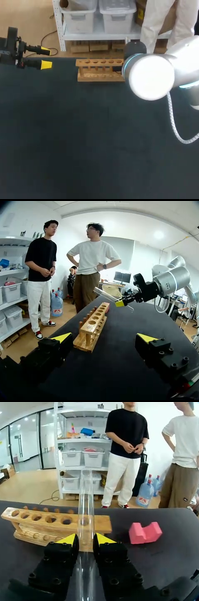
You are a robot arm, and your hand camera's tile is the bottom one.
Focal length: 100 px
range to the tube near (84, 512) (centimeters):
11
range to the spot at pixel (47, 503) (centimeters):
147
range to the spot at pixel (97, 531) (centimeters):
15
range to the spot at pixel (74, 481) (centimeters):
143
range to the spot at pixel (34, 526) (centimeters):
14
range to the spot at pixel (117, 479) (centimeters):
117
